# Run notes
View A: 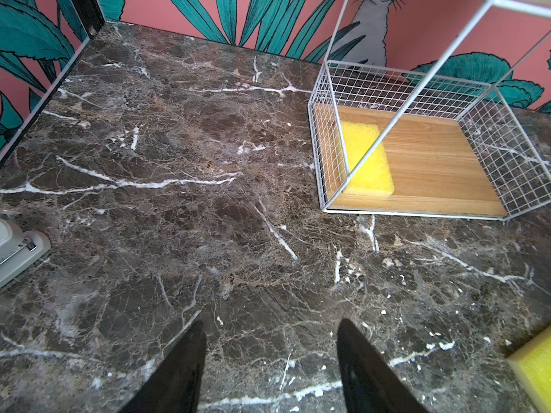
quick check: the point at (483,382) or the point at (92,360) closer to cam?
The point at (92,360).
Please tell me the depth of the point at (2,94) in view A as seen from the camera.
31.4 centimetres.
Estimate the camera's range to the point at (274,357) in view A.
24.2 centimetres.
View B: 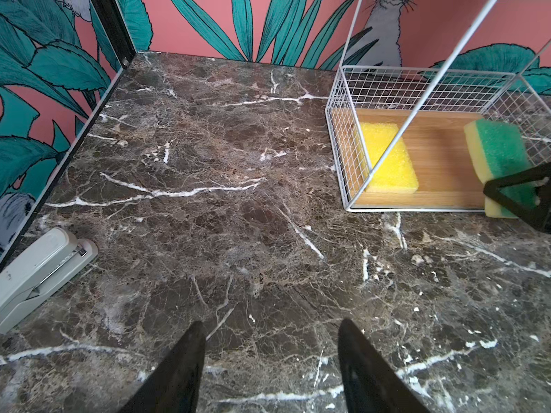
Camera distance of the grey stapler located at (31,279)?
22.3 centimetres.
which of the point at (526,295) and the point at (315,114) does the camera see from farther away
The point at (315,114).
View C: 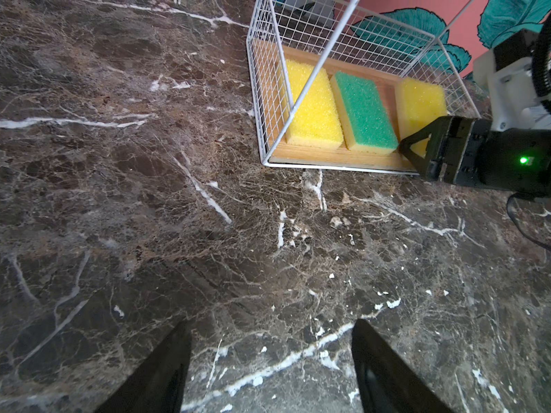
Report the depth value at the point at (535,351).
30.7 centimetres.
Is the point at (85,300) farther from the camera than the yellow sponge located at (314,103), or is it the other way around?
The yellow sponge located at (314,103).
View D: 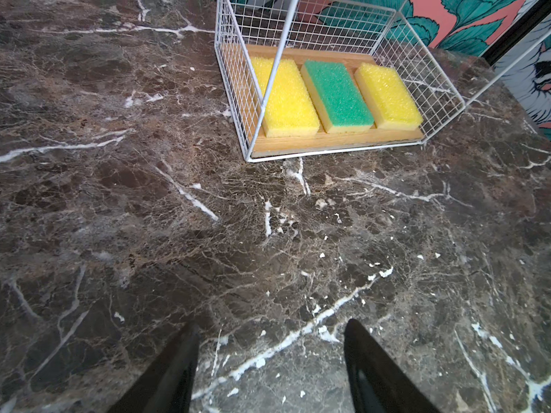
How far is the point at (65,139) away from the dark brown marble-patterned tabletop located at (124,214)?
10.0 centimetres.
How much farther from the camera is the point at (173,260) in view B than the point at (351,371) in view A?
19.8 centimetres.
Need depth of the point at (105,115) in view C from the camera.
22.3 centimetres.
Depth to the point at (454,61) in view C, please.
57.1 centimetres.
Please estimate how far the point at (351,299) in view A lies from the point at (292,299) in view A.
7.2 centimetres.
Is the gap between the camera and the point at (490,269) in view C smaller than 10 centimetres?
No.
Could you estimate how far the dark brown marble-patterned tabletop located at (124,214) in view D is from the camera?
21.4 centimetres.
